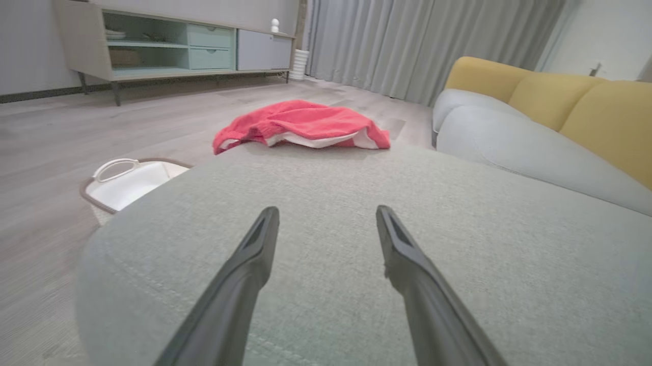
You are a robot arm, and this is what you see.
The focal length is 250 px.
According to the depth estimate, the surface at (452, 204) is 296 millimeters from the camera.
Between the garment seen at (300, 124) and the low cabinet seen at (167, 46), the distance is 1732 millimeters.
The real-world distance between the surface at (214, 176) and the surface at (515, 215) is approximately 364 millimeters.
